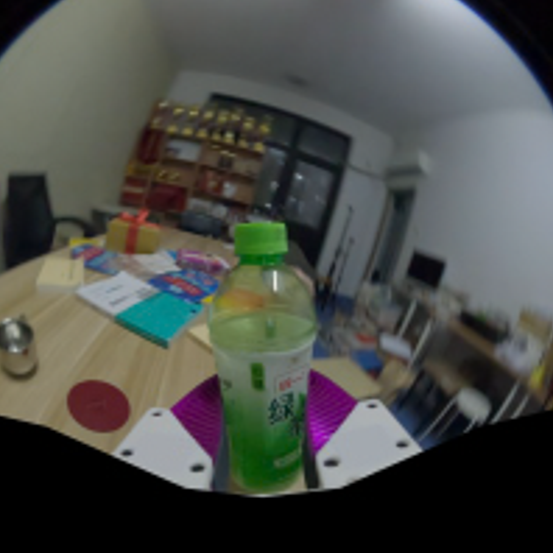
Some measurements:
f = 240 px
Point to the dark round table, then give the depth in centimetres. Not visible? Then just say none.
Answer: none
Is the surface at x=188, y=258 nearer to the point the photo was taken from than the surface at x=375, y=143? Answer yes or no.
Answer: Yes
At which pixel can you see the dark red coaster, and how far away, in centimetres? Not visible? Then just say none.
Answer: x=99, y=403, 21 centimeters
